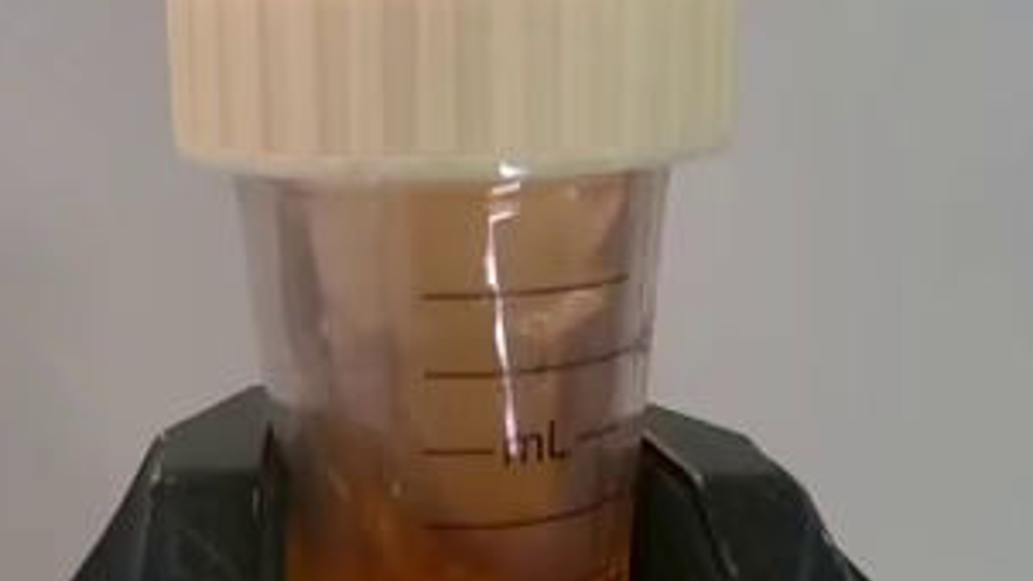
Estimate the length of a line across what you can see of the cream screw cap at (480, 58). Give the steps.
True size ~ 3.2 cm
Opposite edges: (173, 69), (734, 49)
Apparent size = sqrt((734 - 173)**2 + (69 - 49)**2) = 561 px
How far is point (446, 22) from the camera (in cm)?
6.9
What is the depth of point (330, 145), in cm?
7.2
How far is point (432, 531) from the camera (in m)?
0.079
